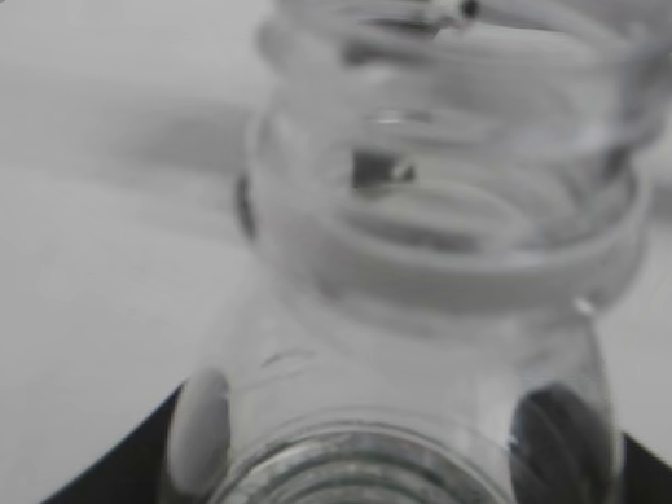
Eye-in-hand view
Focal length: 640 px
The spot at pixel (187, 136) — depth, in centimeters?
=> 36.9
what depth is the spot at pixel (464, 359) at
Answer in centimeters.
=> 25.0
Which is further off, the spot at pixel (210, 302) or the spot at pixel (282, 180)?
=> spot at pixel (282, 180)
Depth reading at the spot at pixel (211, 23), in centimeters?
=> 51.5
